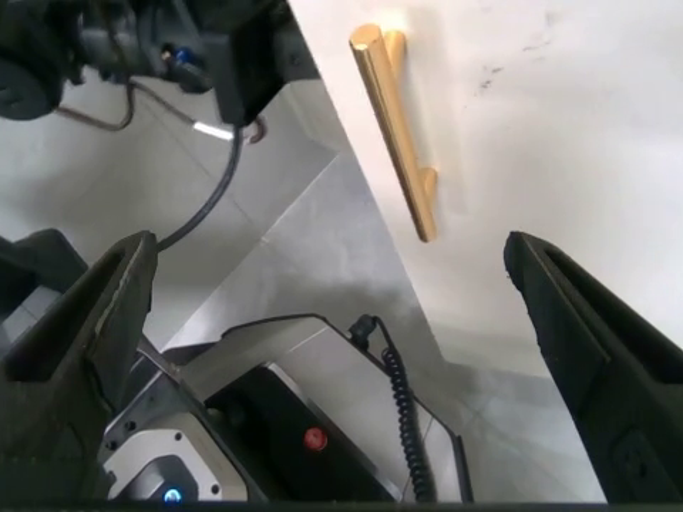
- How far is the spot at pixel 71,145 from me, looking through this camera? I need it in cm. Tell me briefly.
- Roughly 62.6 centimeters.
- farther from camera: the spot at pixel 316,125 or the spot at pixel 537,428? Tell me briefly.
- The spot at pixel 316,125, by depth.
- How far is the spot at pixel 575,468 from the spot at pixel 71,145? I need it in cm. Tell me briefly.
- Roughly 84.4 centimeters.
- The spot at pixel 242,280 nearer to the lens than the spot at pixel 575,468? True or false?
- false
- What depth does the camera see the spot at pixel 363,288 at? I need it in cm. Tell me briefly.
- Looks like 89.6 centimeters.
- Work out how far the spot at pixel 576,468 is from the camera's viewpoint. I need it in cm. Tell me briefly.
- It's about 68.3 centimeters away.
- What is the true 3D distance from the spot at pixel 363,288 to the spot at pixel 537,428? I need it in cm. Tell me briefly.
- The distance is about 36.3 centimeters.
